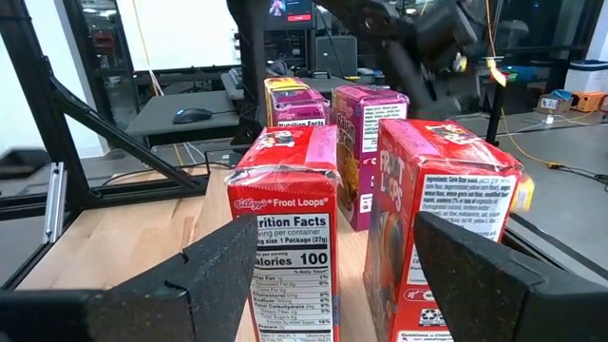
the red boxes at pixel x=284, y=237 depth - 123 millimeters
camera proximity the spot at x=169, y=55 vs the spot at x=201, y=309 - The spot at x=201, y=309
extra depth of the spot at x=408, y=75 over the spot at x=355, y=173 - 176 millimeters
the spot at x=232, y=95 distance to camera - 1042 millimeters
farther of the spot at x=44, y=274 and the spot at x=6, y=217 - The spot at x=6, y=217
